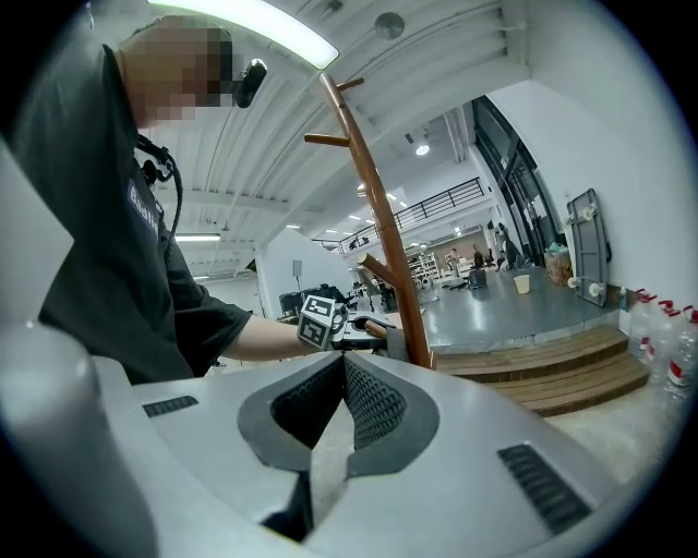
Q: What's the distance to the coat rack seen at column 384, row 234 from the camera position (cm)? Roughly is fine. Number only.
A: 25
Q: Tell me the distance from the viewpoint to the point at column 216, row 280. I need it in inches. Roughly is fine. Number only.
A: 160
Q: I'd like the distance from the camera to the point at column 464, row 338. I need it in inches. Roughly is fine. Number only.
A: 62
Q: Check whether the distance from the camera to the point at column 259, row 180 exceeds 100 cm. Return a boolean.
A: True
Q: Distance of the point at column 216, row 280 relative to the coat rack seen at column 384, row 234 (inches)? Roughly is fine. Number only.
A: 215
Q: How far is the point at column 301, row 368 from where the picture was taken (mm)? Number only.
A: 84
